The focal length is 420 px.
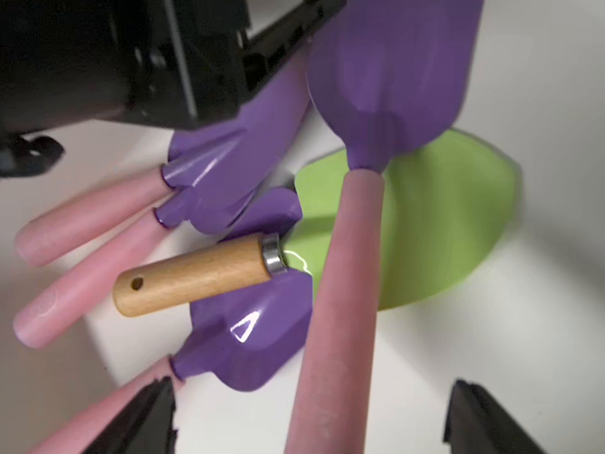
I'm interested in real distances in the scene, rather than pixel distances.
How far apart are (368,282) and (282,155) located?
0.288 feet

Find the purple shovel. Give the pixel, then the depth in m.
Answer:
(341, 306), 0.142 m

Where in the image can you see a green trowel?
(441, 216)

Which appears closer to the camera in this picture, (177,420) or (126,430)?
(126,430)

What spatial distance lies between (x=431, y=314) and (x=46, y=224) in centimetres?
20.9

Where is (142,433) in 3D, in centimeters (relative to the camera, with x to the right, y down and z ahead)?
(-2.9, 3.4, 8.2)

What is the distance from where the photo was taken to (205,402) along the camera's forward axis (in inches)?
9.09

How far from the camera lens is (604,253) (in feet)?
0.48

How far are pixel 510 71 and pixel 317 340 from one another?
0.12 m

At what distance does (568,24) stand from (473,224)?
8.3 centimetres

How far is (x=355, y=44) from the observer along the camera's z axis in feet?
0.59

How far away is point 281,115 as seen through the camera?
20.0cm

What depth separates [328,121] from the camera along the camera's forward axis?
178 mm

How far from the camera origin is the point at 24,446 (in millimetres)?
236

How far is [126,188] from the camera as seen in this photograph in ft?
0.77

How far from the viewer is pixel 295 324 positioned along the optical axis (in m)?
0.20

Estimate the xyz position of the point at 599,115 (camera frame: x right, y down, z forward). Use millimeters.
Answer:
(111, -39, 148)

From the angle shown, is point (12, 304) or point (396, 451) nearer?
point (396, 451)

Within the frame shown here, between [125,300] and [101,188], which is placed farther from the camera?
[101,188]
